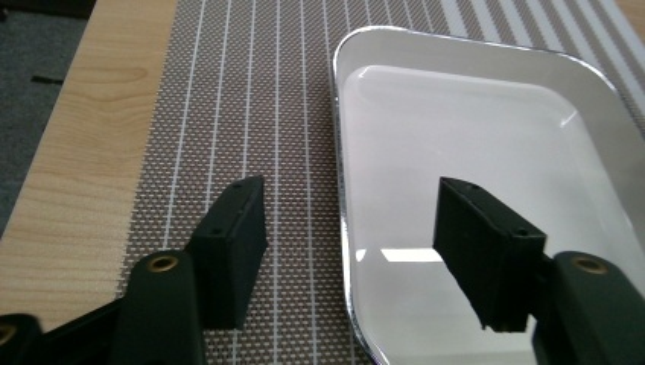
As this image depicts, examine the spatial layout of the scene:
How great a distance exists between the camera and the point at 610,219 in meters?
0.15

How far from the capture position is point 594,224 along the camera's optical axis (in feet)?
0.50

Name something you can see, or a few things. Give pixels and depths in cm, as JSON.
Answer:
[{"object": "tray", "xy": [472, 114], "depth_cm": 16.7}]

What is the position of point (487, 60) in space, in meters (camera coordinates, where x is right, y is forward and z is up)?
(0.086, 0.171, 0.064)

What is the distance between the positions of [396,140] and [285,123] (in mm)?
51

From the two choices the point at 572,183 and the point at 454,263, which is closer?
the point at 454,263

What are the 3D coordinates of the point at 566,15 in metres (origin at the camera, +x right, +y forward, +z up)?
(0.168, 0.225, 0.115)

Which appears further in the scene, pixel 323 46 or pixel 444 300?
pixel 323 46

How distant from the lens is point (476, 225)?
0.08 meters

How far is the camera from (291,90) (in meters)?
0.15

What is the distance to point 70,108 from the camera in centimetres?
12.9

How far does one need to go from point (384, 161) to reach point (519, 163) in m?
0.07

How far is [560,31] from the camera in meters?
0.22

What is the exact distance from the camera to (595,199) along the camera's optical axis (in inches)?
6.23

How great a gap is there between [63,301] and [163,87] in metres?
0.09

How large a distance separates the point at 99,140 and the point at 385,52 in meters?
0.13

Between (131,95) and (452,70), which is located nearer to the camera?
(131,95)

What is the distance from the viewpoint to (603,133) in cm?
16.7
